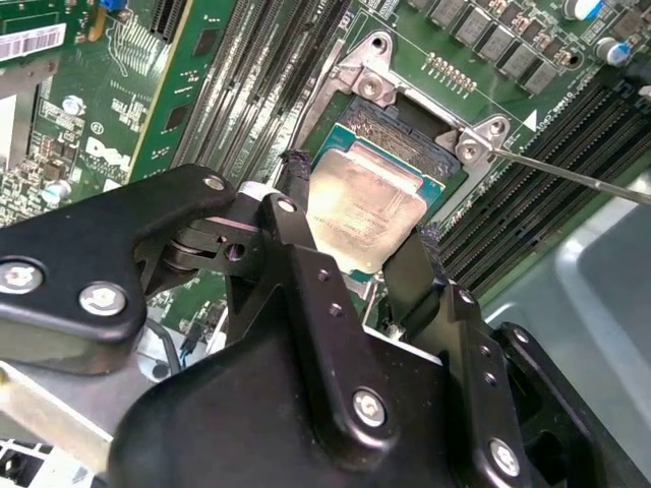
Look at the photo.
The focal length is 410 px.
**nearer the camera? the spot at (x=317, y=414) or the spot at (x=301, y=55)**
the spot at (x=317, y=414)

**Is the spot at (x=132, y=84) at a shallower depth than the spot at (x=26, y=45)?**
no

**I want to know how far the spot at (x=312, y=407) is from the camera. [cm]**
6.3 centimeters

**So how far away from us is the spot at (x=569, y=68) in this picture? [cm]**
14.3 centimeters

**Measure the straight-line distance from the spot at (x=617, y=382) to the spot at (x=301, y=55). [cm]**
15.9 centimeters

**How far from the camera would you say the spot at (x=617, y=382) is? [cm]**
13.7 centimeters

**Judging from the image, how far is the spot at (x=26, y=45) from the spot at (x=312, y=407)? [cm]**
12.1 centimeters

